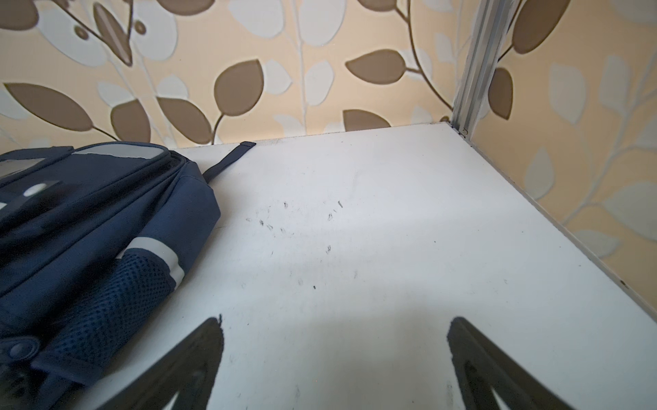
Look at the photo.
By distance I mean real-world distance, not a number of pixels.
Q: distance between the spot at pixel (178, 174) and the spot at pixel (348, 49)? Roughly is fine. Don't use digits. thirty-four centimetres
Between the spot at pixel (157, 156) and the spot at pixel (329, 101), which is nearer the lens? the spot at pixel (157, 156)
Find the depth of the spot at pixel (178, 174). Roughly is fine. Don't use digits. twenty-six centimetres
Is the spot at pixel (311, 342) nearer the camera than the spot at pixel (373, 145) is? yes
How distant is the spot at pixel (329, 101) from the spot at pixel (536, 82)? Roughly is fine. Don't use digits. thirty-two centimetres
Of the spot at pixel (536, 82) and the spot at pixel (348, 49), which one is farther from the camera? the spot at pixel (348, 49)
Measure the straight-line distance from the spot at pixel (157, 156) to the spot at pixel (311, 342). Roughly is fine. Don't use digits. twenty-four centimetres
